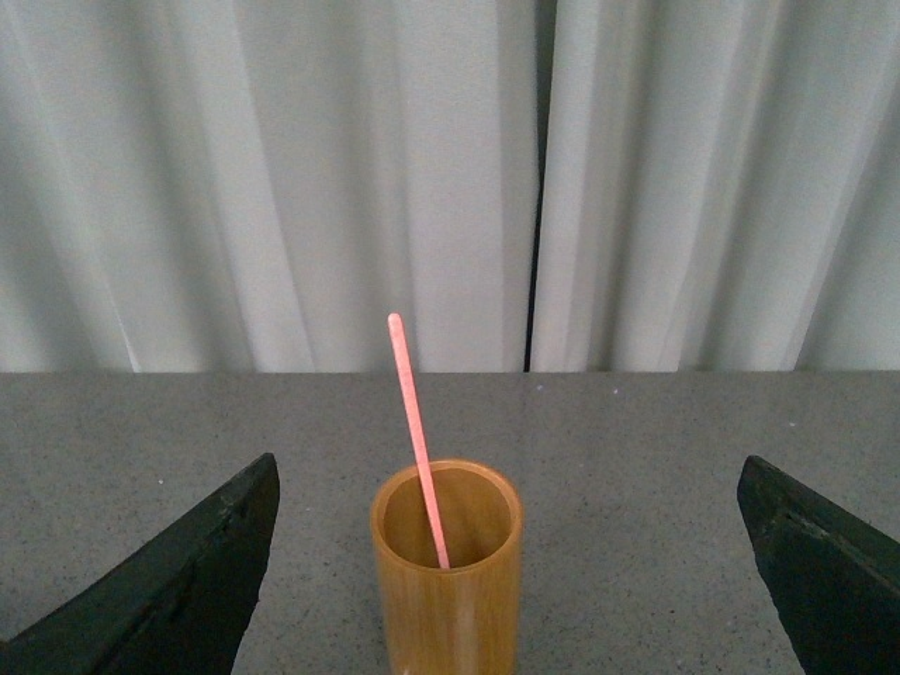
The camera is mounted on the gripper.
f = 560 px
What's the along-axis gap between the gripper tips and the cup at pixel 452,619? Give it in inches. Reply in plain English. -> About 3.7in along the axis.
Find the left/right offset of the cup at pixel 452,619 relative to the tips of the gripper. Give it in inches. Reply in plain English. -> About 0.3in left.
wrist camera vertical offset from the gripper's centerline to the cup at pixel 452,619
Give it in inches. Reply in plain English. -> 7.2in down in the wrist view.
